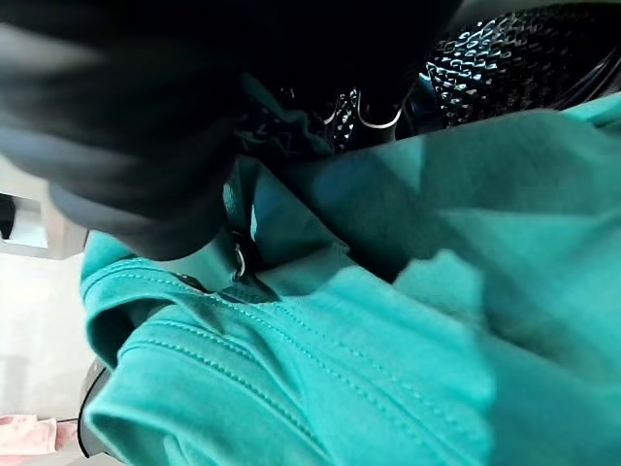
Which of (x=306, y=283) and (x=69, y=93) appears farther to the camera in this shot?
(x=306, y=283)

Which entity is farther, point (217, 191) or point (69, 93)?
point (217, 191)

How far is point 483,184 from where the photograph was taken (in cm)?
10.8

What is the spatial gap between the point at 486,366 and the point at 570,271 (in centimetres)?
4.9

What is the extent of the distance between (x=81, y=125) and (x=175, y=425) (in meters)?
0.079

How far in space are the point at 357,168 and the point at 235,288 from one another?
59 millimetres

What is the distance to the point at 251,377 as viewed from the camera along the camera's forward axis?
0.286 feet

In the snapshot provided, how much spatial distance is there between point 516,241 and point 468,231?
0.61 inches

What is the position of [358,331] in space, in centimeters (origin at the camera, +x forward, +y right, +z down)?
(8.5, 1.8, 2.3)

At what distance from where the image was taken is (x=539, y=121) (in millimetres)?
117

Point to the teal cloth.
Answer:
(320, 368)

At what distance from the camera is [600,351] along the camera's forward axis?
0.275 feet

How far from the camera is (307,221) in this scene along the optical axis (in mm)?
97

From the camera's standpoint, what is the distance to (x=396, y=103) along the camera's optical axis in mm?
107

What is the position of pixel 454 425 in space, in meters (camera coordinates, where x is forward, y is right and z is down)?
(0.075, 0.039, 0.044)

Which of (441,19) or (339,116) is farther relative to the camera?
(339,116)

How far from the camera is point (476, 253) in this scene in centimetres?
10.2

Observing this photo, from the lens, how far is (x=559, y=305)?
0.304 feet
